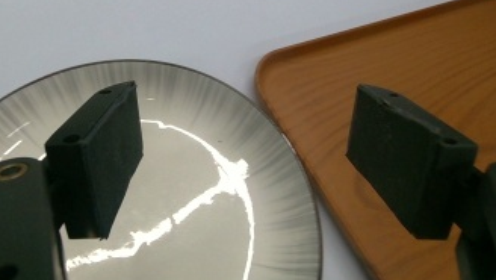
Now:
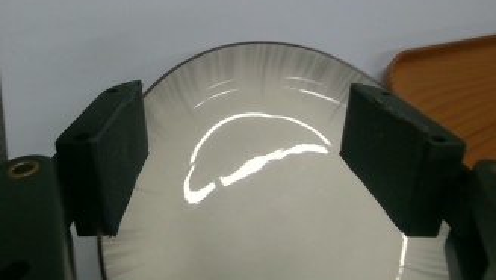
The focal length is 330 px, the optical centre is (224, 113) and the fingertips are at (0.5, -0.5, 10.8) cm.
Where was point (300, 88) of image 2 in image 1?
[157, 98]
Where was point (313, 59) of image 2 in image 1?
[160, 71]
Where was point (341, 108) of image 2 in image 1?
[202, 112]
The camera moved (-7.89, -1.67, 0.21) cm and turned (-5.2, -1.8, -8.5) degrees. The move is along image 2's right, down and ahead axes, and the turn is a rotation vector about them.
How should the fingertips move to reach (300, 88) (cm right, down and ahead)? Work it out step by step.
Same point in image 1: (157, 98)
Lens distortion: small
Without the rotation = (157, 98) rotated by (5.2, 1.8, 8.5) degrees = (172, 59)
Parallax in x = 172 - 300 = -128 px
Pixels from centre = 172 - 224 = -52 px
Depth = (focal length × move right - pixels from centre × move ahead) / parallax = (330 × (-7.89) - (-52) × 0.21) / (-128) = (-2603.7 - (-10.92)) / (-128) = -2592.78 / (-128) = 20.3 cm
Right of the camera = (x - centre x) × depth / focal length = (300 - 224) × 20.3 / 330 = 4.7 cm
Down from the camera = (y - centre y) × depth / focal length = (88 - 113) × 20.3 / 330 = -1.5 cm
From the fingertips = (right, down, depth) - fingertips = (4.7, -1.5, 20.3) - (0.5, -0.5, 10.8) = (4.2, -1.0, 9.5) cm
Between the fingers? no
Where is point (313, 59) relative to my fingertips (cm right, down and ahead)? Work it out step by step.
Same point in image 1: (160, 71)
Lens distortion: small
Without the rotation = (160, 71) rotated by (5.2, 1.8, 8.5) degrees = (179, 32)
Parallax in x = 179 - 313 = -134 px
Pixels from centre = 179 - 224 = -45 px
Depth = (focal length × move right - pixels from centre × move ahead) / parallax = (330 × (-7.89) - (-45) × 0.21) / (-134) = (-2603.7 - (-9.45)) / (-134) = -2594.25 / (-134) = 19.4 cm
Right of the camera = (x - centre x) × depth / focal length = (313 - 224) × 19.4 / 330 = 5.2 cm
Down from the camera = (y - centre y) × depth / focal length = (59 - 113) × 19.4 / 330 = -3.2 cm
From the fingertips = (right, down, depth) - fingertips = (5.2, -3.2, 19.4) - (0.5, -0.5, 10.8) = (4.7, -2.7, 8.6) cm
Between the fingers? no
